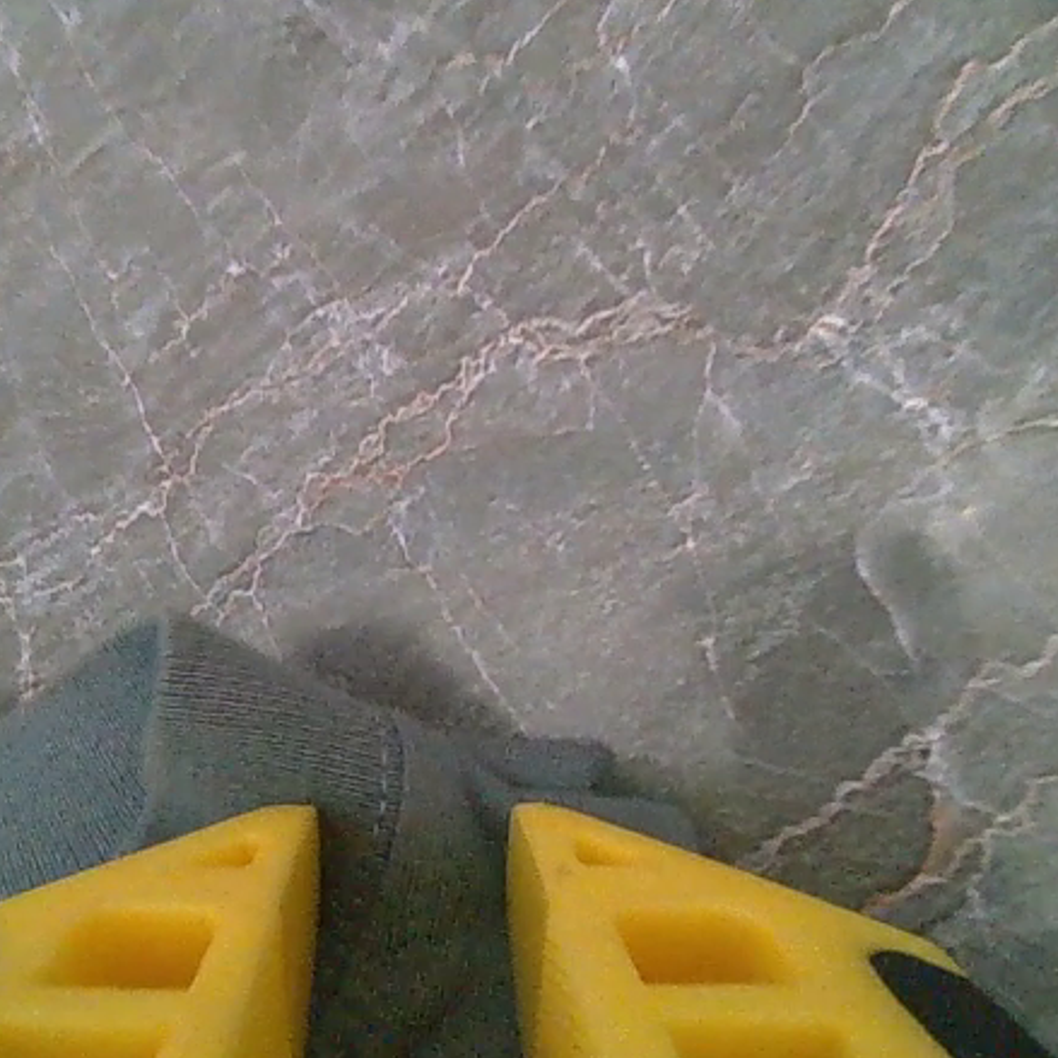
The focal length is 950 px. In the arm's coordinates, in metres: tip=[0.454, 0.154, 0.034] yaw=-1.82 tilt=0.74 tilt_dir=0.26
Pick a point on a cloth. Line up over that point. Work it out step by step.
Cloth: at (179, 731)
Going straight down, the gripper lands at: (422, 849)
Error right in the picture ≈ -0.021 m
Error up in the picture ≈ 0.011 m
Picture right, in the arm's axes = (cos(yaw), sin(yaw)) = (cos(-1.82), sin(-1.82)) = (-0.247, -0.969)
Picture up, in the arm's axes = (-sin(yaw), cos(yaw)) = (0.969, -0.247)
Move = error right × picture right + error up × picture up = -0.021 × (-0.247, -0.969) + 0.011 × (0.969, -0.247) = (0.016, 0.018) m
Goal = tip + move = (0.454, 0.154) + (0.016, 0.018) = (0.470, 0.172) m
Distance to move = √(0.016² + 0.018²) = 0.024 m
Lined up to begin with (within 0.02 m)? 0.024 ≥ 0.02, so no
